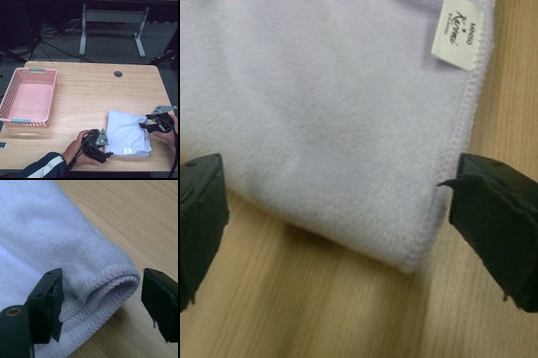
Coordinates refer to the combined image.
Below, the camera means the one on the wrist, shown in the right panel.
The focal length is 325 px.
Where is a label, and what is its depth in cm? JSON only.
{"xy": [461, 34], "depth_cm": 15.3}
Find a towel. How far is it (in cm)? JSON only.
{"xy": [298, 112], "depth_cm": 13.9}
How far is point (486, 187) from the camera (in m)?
0.085
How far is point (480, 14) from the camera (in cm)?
15.8
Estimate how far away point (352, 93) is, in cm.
13.6
